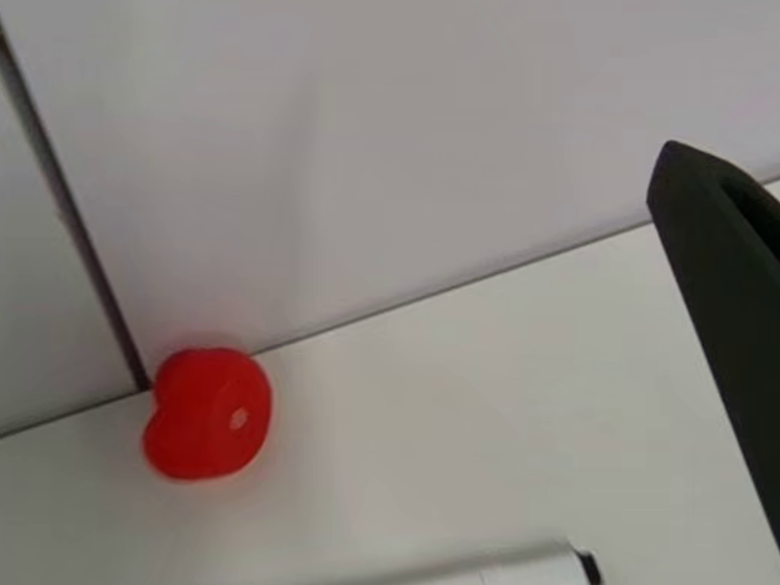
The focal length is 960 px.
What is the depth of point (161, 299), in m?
0.345
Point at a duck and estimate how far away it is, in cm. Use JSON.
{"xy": [209, 411], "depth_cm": 34.4}
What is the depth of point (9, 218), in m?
0.295
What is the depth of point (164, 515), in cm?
34.7
